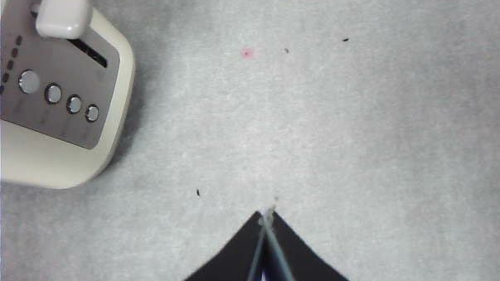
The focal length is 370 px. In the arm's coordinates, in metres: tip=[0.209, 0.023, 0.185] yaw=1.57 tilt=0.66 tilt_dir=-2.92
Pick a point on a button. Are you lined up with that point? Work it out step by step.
Button: at (28, 80)
Where the gripper would land if lowered straight down: (306, 236)
Gap right in the picture ~ -0.152 m
Gap up in the picture ~ 0.083 m
Picture right, in the arm's axes = (cos(yaw), sin(yaw)) = (cos(1.57), sin(1.57)) = (0.001, 1.000)
Picture up, in the arm's axes = (-sin(yaw), cos(yaw)) = (-1.000, 0.001)
Move = gap right * picture right + gap up * picture up = -0.152 * (0.001, 1.000) + 0.083 * (-1.000, 0.001) = (-0.083, -0.152) m
Target = tip + move = (0.209, 0.023) + (-0.083, -0.152) = (0.126, -0.129) m
Distance to move = sqrt((-0.083)**2 + (-0.152)**2) = 0.173 m
Lined up (within 0.02 m)? 0.173 >= 0.02, so no
